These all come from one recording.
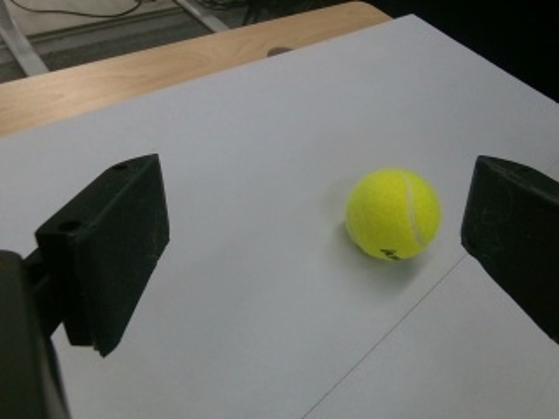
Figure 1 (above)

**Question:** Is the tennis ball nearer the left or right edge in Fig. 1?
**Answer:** Right

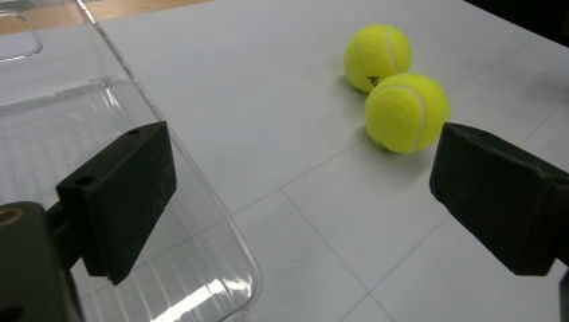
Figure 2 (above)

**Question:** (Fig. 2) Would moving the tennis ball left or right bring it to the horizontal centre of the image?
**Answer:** Left

